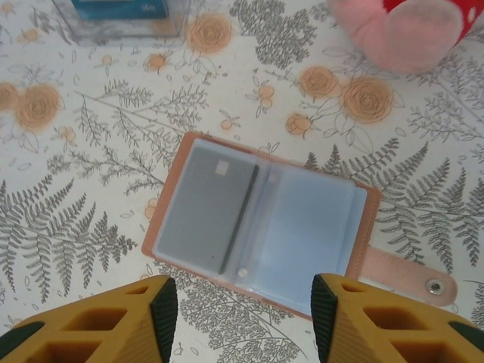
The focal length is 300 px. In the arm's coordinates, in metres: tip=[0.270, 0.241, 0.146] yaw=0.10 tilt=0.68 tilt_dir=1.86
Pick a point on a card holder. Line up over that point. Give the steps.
Card holder: at (254, 222)
Spot straight below the gripper: (270, 264)
Gap right in the picture ≈ -0.010 m
Gap up in the picture ≈ 0.029 m
Picture right, in the arm's axes = (cos(yaw), sin(yaw)) = (cos(0.10), sin(0.10)) = (0.995, 0.100)
Picture up, in the arm's axes = (-sin(yaw), cos(yaw)) = (-0.100, 0.995)
Move = gap right × picture right + gap up × picture up = -0.010 × (0.995, 0.100) + 0.029 × (-0.100, 0.995) = (-0.013, 0.028) m
Target = tip + move = (0.270, 0.241) + (-0.013, 0.028) = (0.257, 0.269) m
Distance to move = √((-0.013)² + 0.028²) = 0.031 m
Lined up before the move (within 0.02 m)? 0.031 ≥ 0.02, so no
